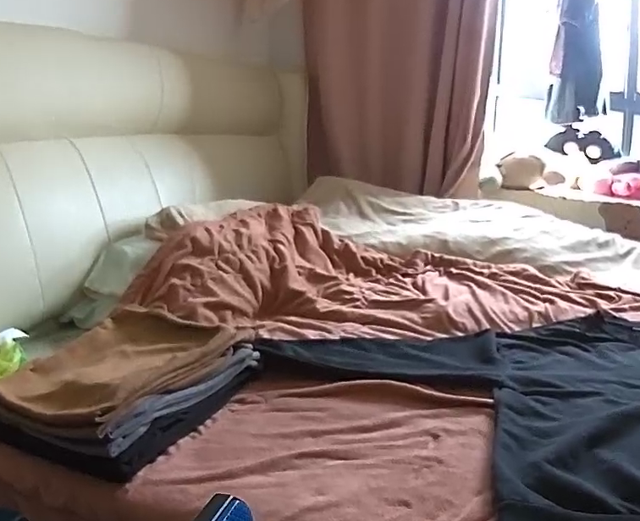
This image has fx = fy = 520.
At what distance from the camera does the surface at column 638, row 390 appear, in feet?
2.0 ft.

depth check: the surface at column 355, row 231 beyond the surface at column 62, row 253? Yes or no?
Yes.

Work out which of the surface at column 417, row 450 and the surface at column 181, row 149 is closer to the camera.
The surface at column 417, row 450.

What's the distance from my viewpoint to the surface at column 382, row 87, in feet?
6.4 ft.

Length of the straight line joining the surface at column 245, row 119 and the surface at column 355, row 231, in feet?
2.1 ft.

Between the surface at column 638, row 390 and the surface at column 382, row 87, what's the distance, in feet?
5.2 ft.

What distance is the surface at column 245, row 119 from the camera at, in feet?
5.9 ft.

